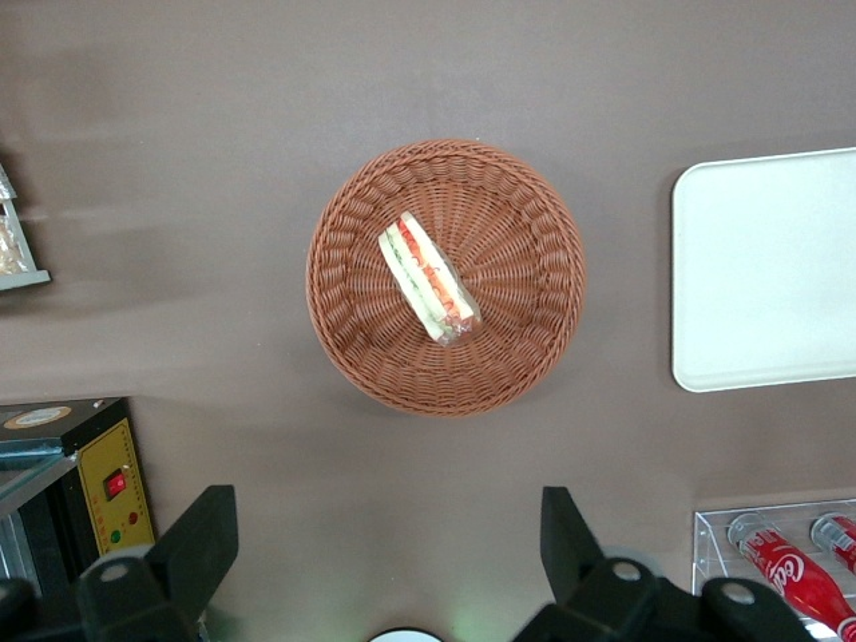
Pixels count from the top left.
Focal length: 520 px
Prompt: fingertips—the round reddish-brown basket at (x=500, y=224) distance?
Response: 45.0 cm

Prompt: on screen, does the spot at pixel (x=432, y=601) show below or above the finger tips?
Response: below

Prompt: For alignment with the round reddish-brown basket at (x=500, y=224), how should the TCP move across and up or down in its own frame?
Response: right 9.1 cm, up 9.7 cm

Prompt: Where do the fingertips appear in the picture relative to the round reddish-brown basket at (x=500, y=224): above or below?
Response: below

